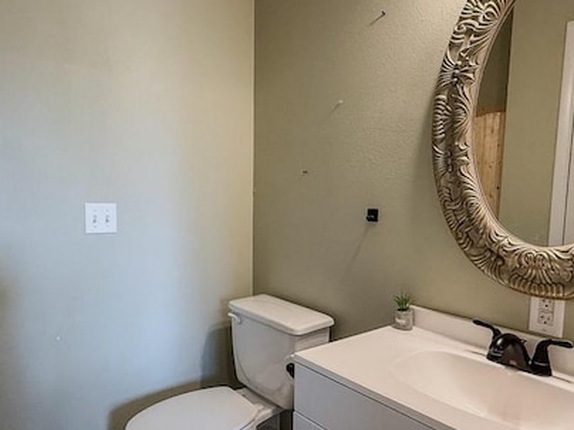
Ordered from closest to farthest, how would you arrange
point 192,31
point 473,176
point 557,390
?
point 557,390 → point 473,176 → point 192,31

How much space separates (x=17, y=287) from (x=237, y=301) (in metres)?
0.82

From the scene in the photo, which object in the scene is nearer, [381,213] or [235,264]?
[381,213]

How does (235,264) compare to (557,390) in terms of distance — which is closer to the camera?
(557,390)

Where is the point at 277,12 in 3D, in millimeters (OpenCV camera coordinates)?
(-43, -863, 1876)

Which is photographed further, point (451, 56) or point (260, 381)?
point (260, 381)

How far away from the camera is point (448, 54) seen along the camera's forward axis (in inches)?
50.5

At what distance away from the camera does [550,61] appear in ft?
3.72

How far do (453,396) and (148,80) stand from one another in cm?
153

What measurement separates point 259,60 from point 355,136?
697 millimetres

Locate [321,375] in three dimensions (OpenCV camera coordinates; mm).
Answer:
(87, 410, 1071)

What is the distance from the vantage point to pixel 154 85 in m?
1.71

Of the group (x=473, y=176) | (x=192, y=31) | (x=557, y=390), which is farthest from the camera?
(x=192, y=31)

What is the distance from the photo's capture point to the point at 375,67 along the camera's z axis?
1502 mm

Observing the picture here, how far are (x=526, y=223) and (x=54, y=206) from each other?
149 cm

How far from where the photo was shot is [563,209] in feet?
3.58

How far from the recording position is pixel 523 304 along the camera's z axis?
3.78 ft

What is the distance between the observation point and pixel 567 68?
3.61 feet

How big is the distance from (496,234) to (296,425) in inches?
29.6

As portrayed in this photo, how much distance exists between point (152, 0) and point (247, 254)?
3.72 feet

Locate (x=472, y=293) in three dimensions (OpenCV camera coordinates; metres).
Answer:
(0.54, 0.23, 1.25)

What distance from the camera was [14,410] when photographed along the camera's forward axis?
4.71ft

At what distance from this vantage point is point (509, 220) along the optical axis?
1172 mm
